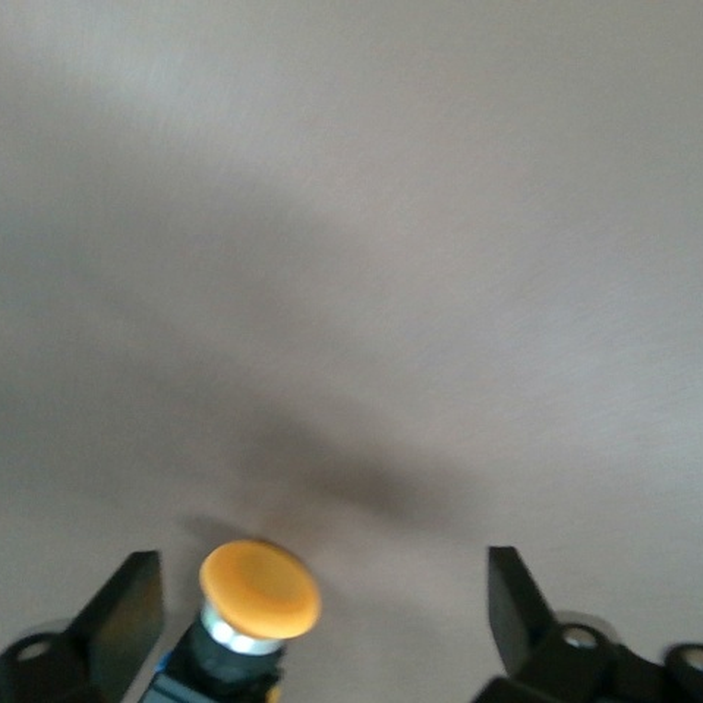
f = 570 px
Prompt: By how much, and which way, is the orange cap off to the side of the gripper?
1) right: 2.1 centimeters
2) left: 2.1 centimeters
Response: 2) left: 2.1 centimeters

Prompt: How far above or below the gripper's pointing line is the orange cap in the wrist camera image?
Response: Down: 1.5 centimeters.

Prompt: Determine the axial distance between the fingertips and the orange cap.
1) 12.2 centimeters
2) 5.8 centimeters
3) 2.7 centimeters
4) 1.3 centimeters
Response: 4) 1.3 centimeters

